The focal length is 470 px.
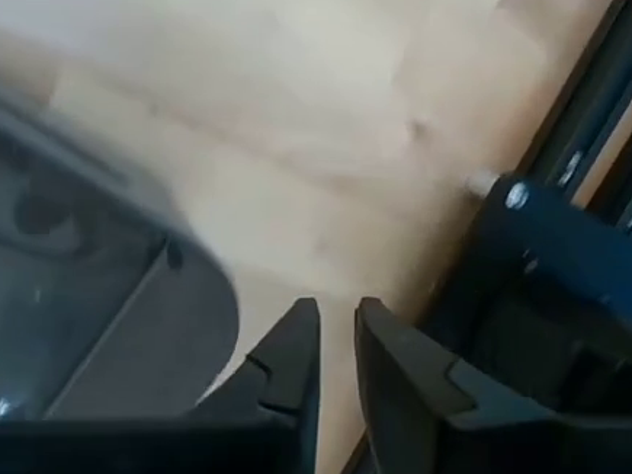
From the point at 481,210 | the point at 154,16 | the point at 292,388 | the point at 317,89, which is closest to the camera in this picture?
the point at 292,388

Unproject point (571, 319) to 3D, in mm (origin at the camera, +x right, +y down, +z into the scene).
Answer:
(94, 30, 175)

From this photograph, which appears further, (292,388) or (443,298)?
(443,298)

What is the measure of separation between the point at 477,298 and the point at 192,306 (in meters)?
0.123

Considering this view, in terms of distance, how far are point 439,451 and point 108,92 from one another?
0.152m

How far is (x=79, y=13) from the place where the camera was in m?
0.149

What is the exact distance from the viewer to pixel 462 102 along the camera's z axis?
206 millimetres

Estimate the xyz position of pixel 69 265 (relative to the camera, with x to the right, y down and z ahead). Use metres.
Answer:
(-0.091, 0.010, 0.170)

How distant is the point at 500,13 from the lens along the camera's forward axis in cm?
19.8

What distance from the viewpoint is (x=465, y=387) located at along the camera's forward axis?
0.065 metres

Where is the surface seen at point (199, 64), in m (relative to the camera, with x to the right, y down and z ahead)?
(-0.041, -0.061, 0.166)

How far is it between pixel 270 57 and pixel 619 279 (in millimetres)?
183

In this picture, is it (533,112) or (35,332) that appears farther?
(533,112)

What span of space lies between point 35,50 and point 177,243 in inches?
3.14

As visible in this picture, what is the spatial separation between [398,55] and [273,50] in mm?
52

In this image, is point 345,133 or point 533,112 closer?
point 345,133

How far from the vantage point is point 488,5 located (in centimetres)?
19.5

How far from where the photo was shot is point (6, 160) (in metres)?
0.153

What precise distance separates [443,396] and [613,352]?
13.4 cm

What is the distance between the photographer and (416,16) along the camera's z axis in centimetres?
18.6

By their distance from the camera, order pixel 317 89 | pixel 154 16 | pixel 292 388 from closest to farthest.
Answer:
pixel 292 388, pixel 154 16, pixel 317 89

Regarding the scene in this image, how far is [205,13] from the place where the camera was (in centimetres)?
16.1

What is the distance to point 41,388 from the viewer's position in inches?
7.17
